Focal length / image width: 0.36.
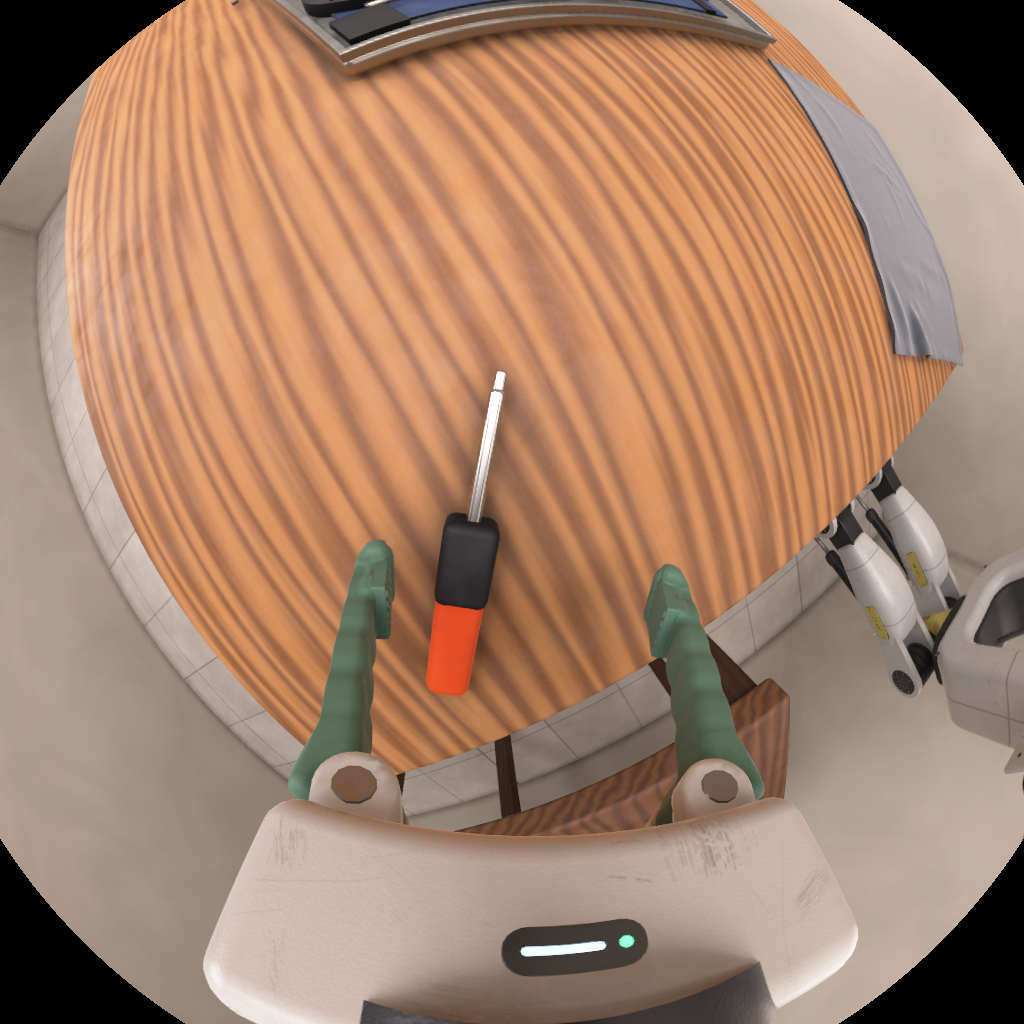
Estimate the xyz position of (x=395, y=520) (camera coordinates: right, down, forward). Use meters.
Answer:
(-0.068, 0.005, 0.207)

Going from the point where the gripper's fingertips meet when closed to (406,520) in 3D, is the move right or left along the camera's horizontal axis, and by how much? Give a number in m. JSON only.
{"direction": "left", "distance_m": 0.067}

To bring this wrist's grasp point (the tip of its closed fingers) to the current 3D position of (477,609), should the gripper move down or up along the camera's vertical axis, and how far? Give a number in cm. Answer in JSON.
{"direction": "down", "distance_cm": 2.0}

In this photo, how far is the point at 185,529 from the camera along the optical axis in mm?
191

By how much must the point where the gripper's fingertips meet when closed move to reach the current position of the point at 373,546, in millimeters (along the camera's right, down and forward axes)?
(-68, -19, -18)

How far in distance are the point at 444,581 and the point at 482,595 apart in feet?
0.072

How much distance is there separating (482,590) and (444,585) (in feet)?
0.067

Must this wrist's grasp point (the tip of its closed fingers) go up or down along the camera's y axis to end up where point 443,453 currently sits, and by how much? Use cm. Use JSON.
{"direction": "up", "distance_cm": 6.7}

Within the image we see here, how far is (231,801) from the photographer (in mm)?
872

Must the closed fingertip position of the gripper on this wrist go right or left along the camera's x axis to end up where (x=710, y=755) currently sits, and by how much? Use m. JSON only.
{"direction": "right", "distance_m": 0.043}

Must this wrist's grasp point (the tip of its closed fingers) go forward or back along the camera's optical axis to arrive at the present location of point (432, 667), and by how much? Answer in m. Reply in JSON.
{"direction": "forward", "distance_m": 0.034}

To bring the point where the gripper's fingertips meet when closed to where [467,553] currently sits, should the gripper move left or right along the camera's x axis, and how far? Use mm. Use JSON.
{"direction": "left", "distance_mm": 29}

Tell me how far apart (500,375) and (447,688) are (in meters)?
0.186

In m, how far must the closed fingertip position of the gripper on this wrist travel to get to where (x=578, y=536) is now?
0.062

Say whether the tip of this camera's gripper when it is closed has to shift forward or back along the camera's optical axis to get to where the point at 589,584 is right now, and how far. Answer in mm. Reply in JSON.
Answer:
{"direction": "forward", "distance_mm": 57}

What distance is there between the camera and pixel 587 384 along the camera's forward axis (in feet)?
0.651

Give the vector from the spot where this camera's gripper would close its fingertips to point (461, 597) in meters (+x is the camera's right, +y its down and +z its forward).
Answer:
(-0.033, 0.012, 0.019)

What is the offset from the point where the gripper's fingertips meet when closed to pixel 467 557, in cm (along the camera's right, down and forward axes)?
(-2.9, -1.1, 1.4)

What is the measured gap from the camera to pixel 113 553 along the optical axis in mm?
877

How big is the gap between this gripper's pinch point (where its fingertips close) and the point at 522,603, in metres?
0.060
